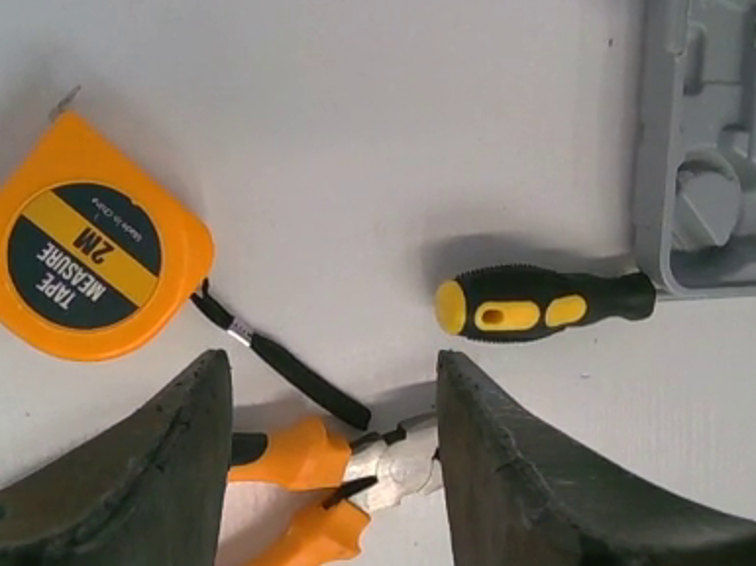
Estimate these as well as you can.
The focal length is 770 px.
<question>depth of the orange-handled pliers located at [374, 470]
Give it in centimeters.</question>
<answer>Looking through the camera, the orange-handled pliers located at [374, 470] are about 25.0 centimeters away.</answer>
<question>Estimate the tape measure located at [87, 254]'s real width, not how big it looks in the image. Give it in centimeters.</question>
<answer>Side to side, the width of the tape measure located at [87, 254] is about 5.6 centimeters.</answer>
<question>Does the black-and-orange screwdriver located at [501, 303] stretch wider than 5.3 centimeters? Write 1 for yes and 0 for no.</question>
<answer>0</answer>
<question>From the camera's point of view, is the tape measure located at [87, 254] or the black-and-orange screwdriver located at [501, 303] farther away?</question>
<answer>Comparing the black-and-orange screwdriver located at [501, 303] with the tape measure located at [87, 254], the object at greater depth is the black-and-orange screwdriver.</answer>
